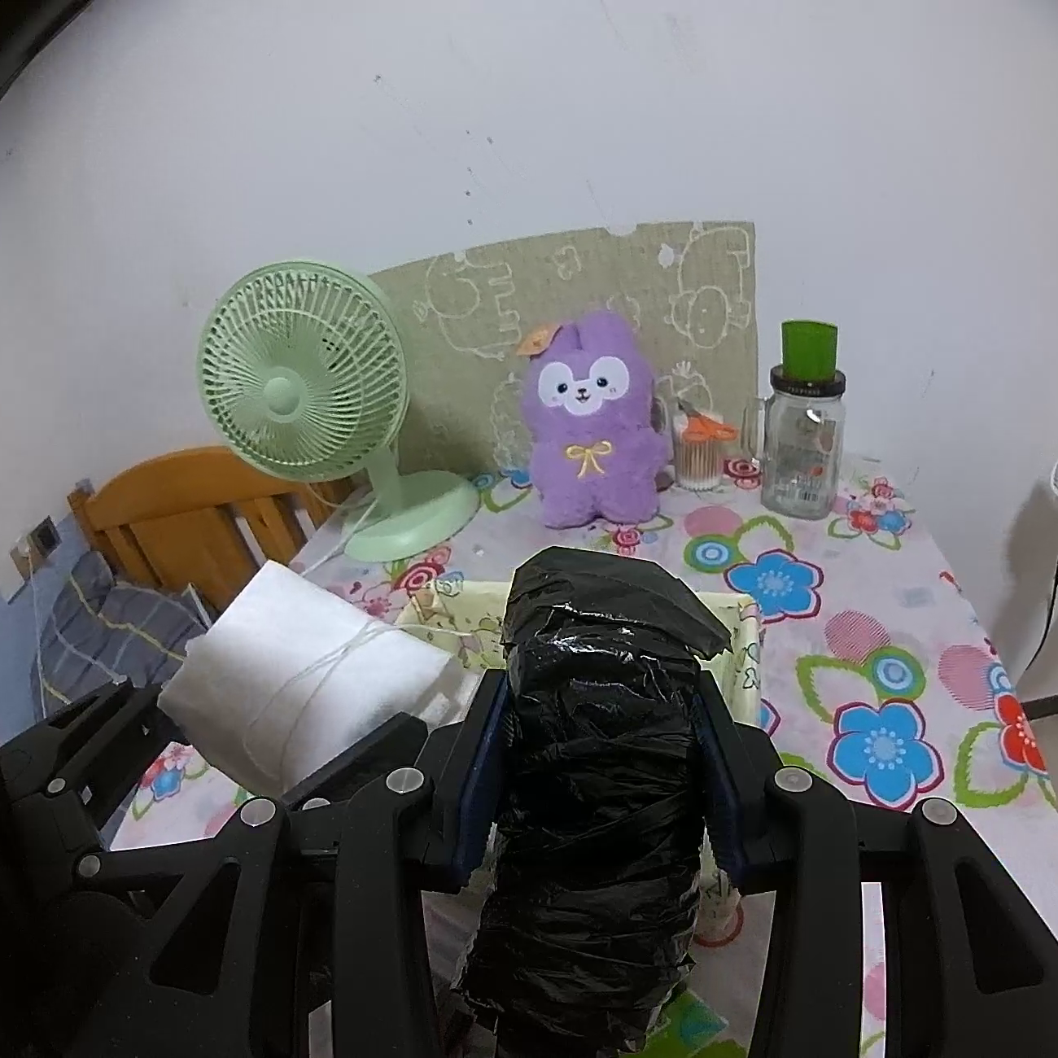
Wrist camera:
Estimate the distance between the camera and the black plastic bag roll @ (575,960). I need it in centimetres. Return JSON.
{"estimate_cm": 6.7}
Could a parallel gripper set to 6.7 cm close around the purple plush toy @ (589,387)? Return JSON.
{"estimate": false}
